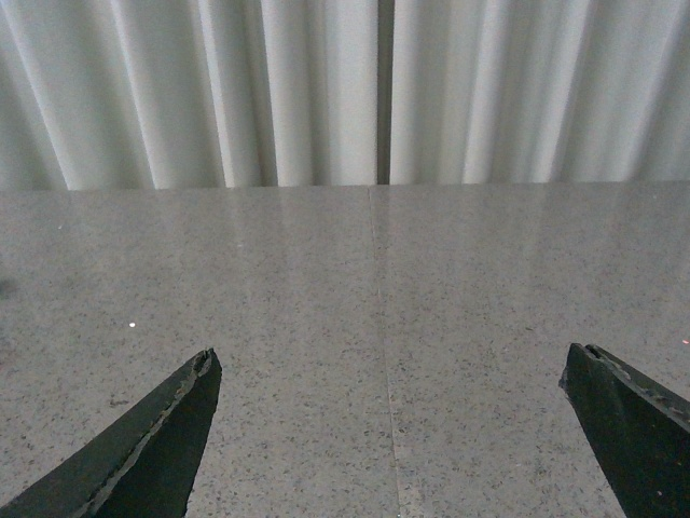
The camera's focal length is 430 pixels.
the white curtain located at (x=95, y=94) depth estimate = 631 mm
